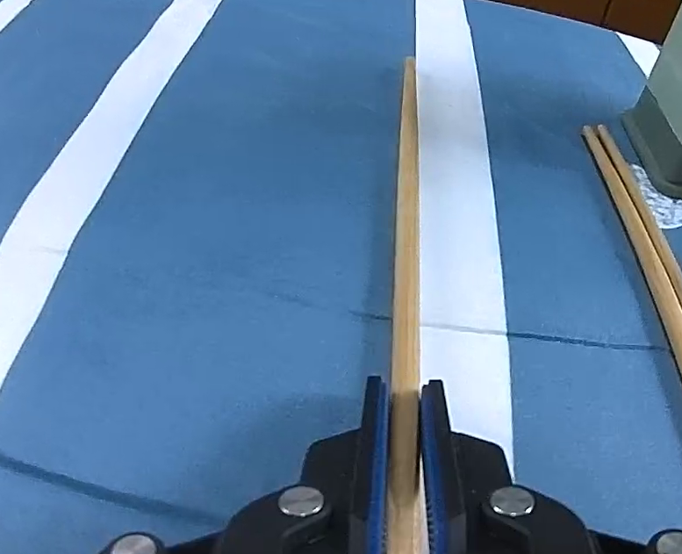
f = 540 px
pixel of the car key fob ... car key fob not found
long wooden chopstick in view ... yes
